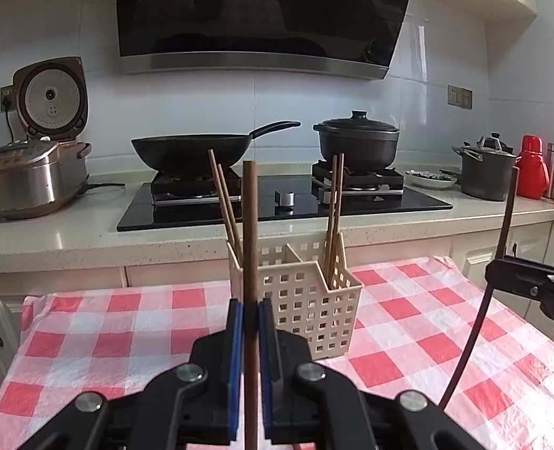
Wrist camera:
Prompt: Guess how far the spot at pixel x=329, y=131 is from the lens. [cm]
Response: The spot at pixel x=329, y=131 sits about 85 centimeters away.

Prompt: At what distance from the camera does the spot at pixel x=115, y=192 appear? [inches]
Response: 34 inches.

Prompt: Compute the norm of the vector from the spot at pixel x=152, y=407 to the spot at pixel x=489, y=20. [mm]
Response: ~1900 millimeters

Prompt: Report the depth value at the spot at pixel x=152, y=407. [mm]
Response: That's 64 millimeters.

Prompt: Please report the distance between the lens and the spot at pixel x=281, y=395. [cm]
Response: The spot at pixel x=281, y=395 sits about 8 centimeters away.

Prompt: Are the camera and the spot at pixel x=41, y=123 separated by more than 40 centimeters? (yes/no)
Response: Yes

